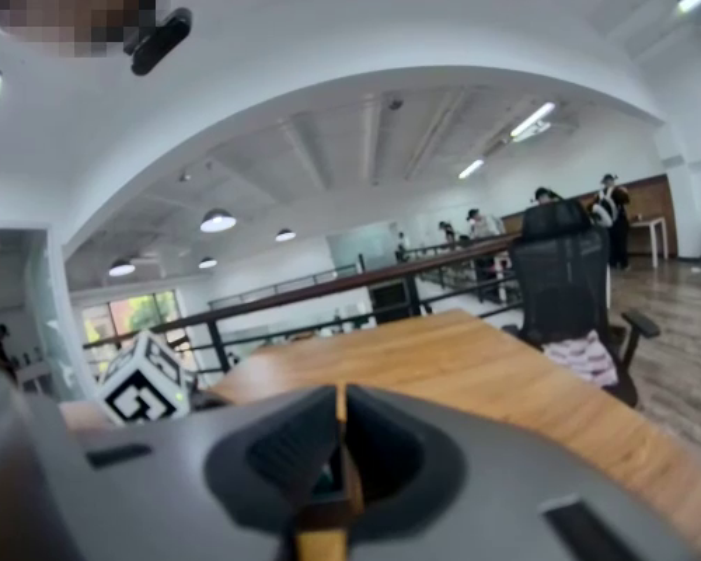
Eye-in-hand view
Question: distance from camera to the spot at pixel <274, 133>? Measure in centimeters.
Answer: Approx. 324.0 centimeters.

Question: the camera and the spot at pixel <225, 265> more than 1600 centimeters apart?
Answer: No.

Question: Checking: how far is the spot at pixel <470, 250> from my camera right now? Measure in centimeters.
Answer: Approx. 110.0 centimeters.

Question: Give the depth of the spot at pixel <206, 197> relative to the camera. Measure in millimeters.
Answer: Approx. 4382 millimeters.

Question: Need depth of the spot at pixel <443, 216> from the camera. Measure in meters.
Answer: Approx. 5.978 meters.

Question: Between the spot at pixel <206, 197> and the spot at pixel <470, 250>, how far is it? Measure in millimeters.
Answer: Approx. 5669 millimeters.

